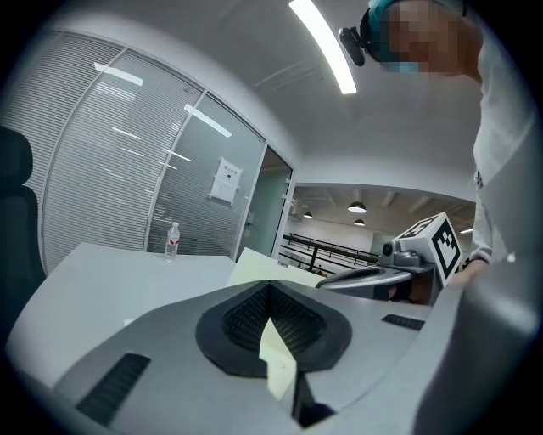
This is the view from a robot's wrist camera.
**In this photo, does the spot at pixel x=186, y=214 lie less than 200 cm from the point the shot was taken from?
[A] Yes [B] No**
[A]

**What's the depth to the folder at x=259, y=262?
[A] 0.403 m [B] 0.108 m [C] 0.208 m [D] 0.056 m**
[A]

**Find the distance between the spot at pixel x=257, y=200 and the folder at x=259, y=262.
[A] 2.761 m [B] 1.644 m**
[B]

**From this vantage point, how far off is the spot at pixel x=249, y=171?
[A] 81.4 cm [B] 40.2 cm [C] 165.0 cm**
[C]

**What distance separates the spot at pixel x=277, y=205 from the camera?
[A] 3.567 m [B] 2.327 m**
[B]

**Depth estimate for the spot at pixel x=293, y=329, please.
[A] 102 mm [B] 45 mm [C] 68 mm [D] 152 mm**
[C]

